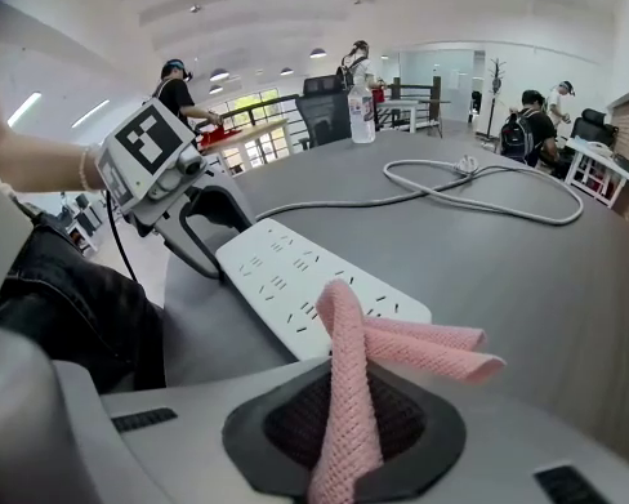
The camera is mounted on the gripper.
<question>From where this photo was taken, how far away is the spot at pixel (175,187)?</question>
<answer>193 mm</answer>
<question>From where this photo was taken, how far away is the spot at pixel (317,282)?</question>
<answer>158 mm</answer>
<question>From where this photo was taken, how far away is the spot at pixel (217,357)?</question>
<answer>159 mm</answer>
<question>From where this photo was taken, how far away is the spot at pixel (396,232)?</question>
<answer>223 mm</answer>
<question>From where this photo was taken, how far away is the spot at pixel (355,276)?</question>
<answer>152 mm</answer>
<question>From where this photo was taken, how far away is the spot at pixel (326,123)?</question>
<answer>1577 mm</answer>
